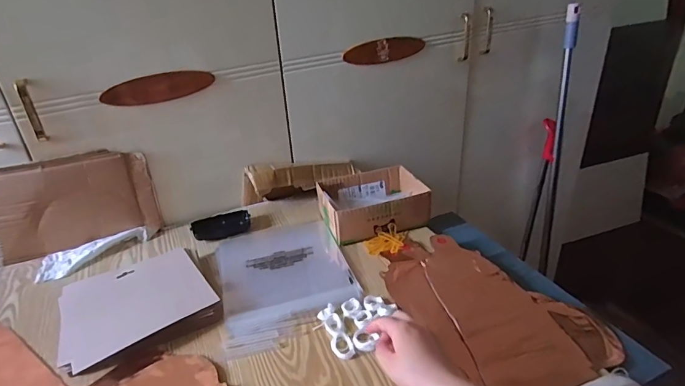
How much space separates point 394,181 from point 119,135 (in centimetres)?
53.8

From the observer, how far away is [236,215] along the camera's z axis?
0.809 metres

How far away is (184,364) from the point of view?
0.522 m

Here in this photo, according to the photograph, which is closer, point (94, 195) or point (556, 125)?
point (94, 195)

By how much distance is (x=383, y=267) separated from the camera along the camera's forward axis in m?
0.667

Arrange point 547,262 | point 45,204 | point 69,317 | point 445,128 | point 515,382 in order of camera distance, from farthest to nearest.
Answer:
point 547,262
point 445,128
point 45,204
point 69,317
point 515,382

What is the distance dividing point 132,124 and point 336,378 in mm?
556

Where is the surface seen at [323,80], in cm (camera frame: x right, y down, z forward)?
(-4.2, -23.9, 85.9)

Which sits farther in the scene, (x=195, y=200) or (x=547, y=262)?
(x=547, y=262)

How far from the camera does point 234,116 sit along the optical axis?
31.97 inches

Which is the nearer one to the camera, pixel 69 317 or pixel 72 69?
pixel 69 317

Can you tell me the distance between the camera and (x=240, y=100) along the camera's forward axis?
2.631ft

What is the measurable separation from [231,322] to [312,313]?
11.8 cm

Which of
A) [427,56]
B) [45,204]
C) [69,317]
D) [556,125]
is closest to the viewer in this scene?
[69,317]

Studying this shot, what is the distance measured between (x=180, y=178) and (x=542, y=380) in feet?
2.246

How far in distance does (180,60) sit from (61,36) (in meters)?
0.191

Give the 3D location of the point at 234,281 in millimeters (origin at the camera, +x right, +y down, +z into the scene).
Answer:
(-181, 147, 679)

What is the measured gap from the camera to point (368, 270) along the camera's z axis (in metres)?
0.672

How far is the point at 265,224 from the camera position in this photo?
814mm

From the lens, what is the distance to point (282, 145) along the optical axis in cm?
88.2

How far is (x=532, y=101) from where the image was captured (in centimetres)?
117.6

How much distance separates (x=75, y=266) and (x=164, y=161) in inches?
9.60

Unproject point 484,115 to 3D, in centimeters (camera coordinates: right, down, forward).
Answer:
(43.2, -24.0, 128.1)
